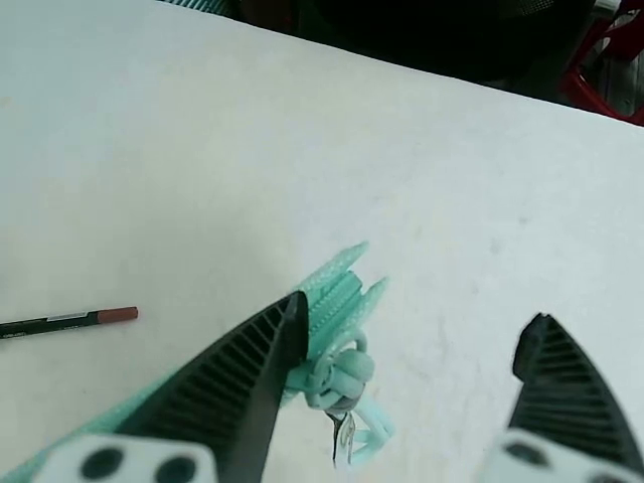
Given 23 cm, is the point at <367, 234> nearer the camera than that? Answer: no
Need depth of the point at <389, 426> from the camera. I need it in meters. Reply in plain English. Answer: The distance between the lens and the point at <389, 426> is 0.298 m.
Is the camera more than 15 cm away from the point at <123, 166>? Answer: yes
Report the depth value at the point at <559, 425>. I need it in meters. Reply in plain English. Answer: From the lens, the point at <559, 425> is about 0.084 m away.
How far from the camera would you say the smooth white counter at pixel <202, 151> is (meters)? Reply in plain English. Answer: The smooth white counter at pixel <202, 151> is at a depth of 0.354 m.
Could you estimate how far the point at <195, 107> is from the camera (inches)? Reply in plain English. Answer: From the viewpoint of this photo, the point at <195, 107> is 14.4 in away.
